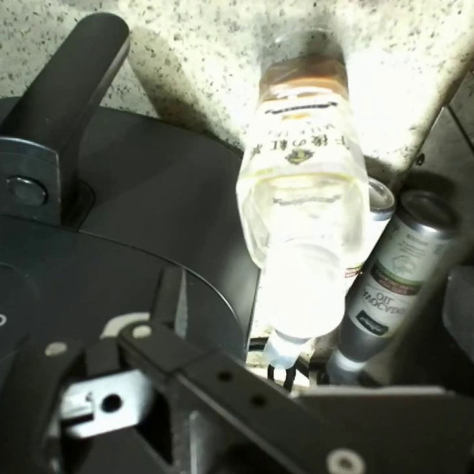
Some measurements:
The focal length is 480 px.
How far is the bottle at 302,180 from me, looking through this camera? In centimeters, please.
It's about 20.9 cm away.

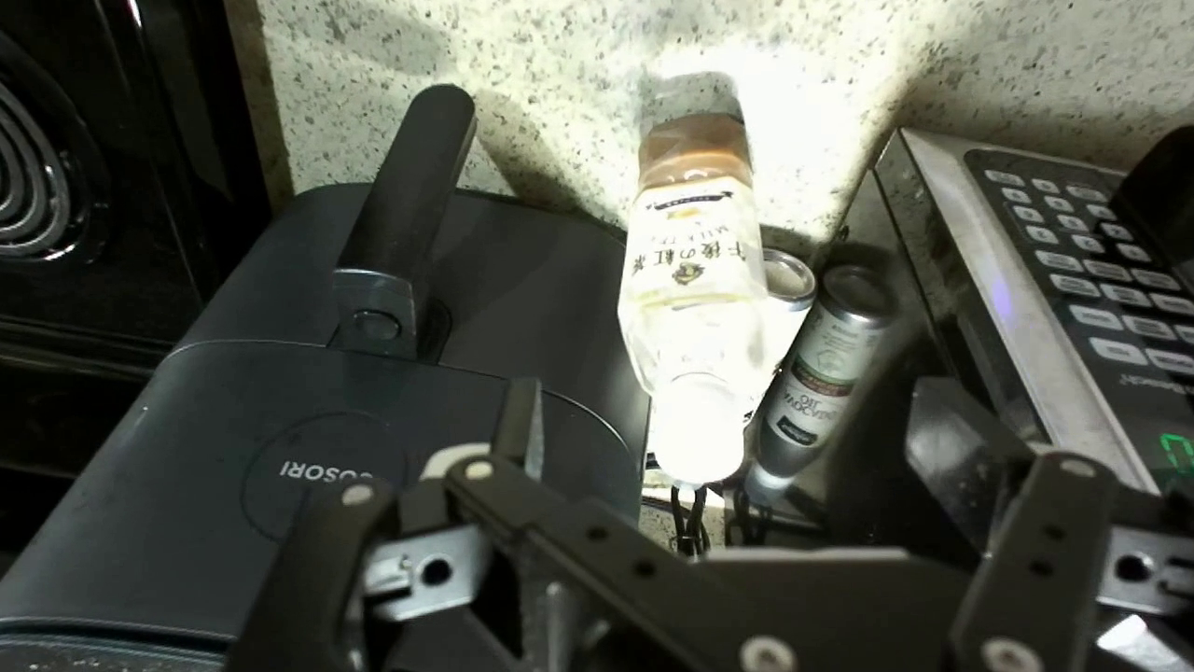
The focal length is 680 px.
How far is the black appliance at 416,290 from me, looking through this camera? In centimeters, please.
It's about 28.4 cm away.

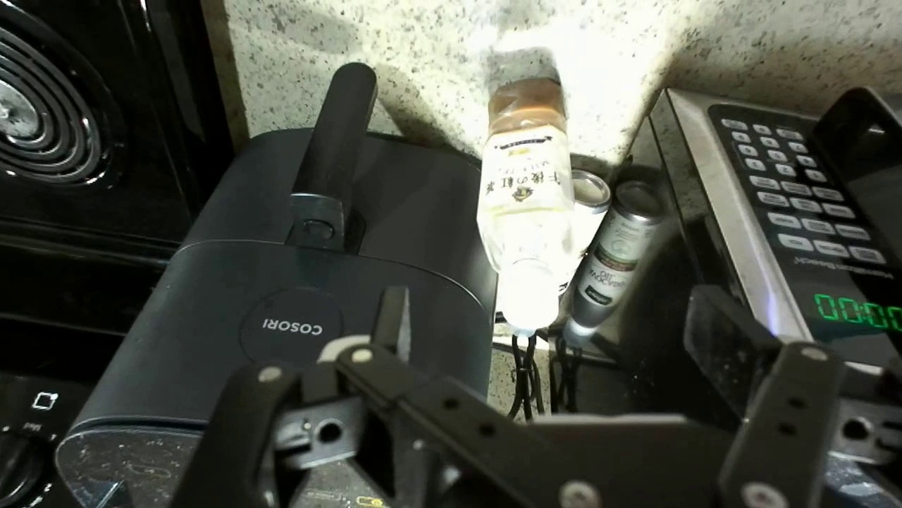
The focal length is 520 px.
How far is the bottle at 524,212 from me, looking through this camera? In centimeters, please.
It's about 30.2 cm away.

